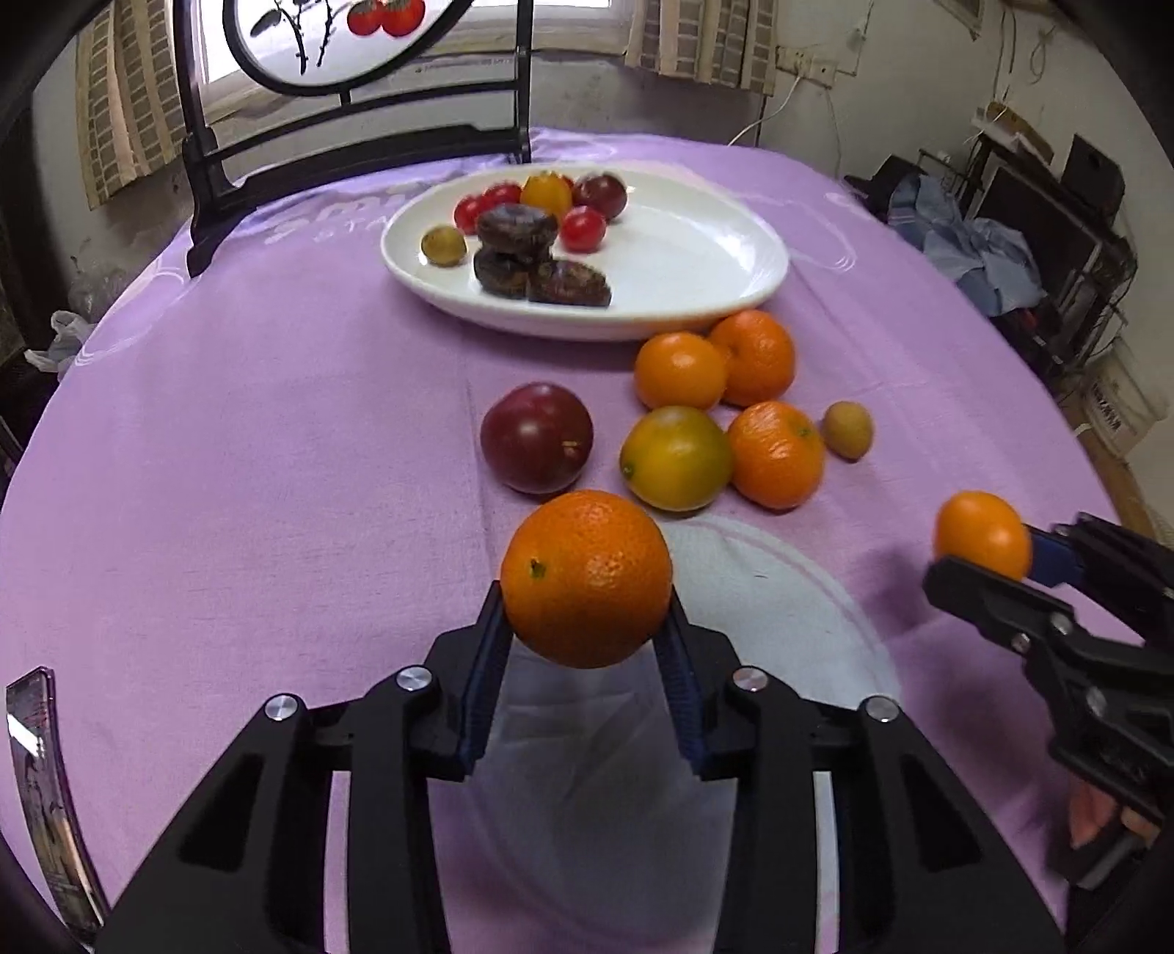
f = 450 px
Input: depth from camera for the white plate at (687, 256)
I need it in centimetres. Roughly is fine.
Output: 27 centimetres
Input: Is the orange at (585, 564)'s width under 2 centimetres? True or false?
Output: false
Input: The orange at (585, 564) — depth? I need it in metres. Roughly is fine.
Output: 0.10 metres
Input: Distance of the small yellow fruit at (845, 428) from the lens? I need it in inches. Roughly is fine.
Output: 7 inches
